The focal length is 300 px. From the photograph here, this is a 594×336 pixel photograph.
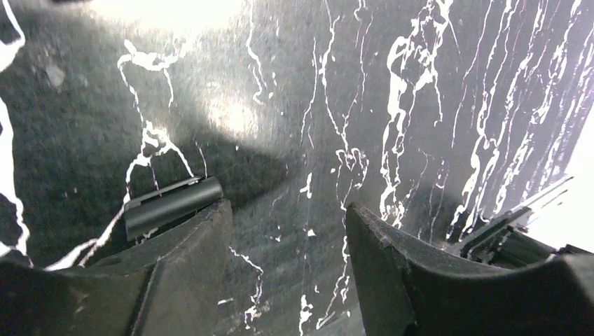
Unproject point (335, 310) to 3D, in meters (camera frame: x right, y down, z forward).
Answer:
(0.036, 0.114, 0.247)

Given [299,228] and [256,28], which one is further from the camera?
[299,228]

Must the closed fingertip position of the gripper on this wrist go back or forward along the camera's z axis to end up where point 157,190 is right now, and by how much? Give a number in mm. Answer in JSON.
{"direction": "back", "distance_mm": 22}

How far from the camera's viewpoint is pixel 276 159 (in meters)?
0.159

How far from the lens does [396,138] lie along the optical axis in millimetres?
212

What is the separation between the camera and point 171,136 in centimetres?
12.3

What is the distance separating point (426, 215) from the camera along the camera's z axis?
0.923ft

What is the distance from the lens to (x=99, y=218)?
0.118 metres

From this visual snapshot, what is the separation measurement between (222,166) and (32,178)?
0.226ft

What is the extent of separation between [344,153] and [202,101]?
0.095 metres

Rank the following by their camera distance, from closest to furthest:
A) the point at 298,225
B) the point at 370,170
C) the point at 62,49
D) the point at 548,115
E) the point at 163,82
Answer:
the point at 62,49 < the point at 163,82 < the point at 298,225 < the point at 370,170 < the point at 548,115

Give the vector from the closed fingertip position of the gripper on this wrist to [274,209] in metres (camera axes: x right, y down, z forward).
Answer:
(-0.007, 0.004, 0.020)

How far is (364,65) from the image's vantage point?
6.76 inches

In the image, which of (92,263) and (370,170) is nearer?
(92,263)

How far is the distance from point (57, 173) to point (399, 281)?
11.7cm

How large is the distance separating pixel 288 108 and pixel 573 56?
16.34 inches

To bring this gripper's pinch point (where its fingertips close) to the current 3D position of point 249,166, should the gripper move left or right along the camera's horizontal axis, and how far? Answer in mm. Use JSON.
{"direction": "left", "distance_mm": 19}

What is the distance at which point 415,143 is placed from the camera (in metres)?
0.229

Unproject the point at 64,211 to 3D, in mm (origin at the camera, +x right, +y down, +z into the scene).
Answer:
(-84, 15, 110)

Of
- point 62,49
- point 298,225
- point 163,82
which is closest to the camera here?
point 62,49

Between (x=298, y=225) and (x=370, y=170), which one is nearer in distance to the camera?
(x=298, y=225)

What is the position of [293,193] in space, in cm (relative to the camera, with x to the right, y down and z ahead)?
(0.1, 1.3, 17.4)

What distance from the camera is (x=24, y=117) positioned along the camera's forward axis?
0.095 m

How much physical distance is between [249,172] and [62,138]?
3.01 inches

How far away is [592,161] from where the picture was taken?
616 mm

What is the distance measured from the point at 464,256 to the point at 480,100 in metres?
0.211

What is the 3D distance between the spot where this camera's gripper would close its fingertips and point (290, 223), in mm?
34
